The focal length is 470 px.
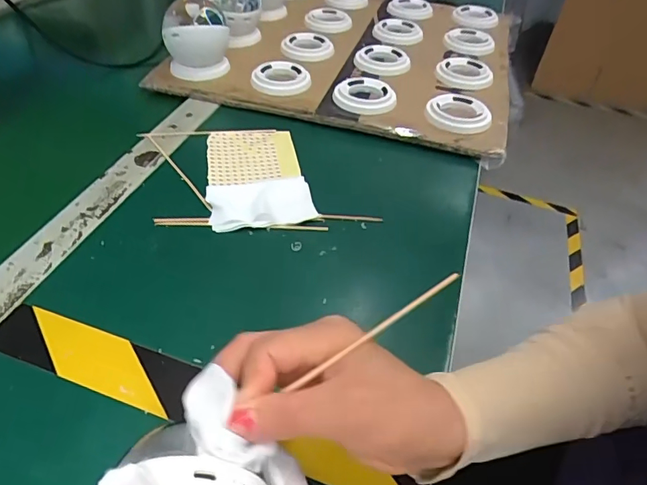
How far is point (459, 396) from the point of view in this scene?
0.778 feet

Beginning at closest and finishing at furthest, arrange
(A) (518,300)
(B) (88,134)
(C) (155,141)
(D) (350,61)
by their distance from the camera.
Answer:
(C) (155,141)
(D) (350,61)
(B) (88,134)
(A) (518,300)

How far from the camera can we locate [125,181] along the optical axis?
44.3cm

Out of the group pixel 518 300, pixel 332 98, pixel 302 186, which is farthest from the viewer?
pixel 518 300

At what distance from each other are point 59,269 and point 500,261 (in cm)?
148.0

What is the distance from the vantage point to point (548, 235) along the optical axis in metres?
1.745

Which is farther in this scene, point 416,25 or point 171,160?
point 416,25

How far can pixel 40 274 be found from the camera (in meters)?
0.350

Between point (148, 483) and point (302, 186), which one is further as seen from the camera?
point (302, 186)

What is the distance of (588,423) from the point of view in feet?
0.962

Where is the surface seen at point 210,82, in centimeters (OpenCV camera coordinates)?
(-14.2, -20.0, 58.5)

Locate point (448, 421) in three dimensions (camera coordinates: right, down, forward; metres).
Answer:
(0.058, 0.084, 0.226)

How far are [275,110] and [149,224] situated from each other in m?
0.232

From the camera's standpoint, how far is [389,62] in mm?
651

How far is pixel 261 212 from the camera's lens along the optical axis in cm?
40.6

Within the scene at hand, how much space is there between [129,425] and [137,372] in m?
0.034

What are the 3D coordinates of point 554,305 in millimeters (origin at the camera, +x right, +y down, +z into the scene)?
(740, 202, 1579)

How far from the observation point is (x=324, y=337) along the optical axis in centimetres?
22.6

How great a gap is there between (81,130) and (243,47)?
1.029 feet

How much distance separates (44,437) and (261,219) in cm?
22.1

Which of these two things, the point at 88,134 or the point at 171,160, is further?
the point at 88,134

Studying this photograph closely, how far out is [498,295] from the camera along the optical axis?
1.529 m

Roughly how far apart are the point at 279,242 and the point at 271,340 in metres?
0.183
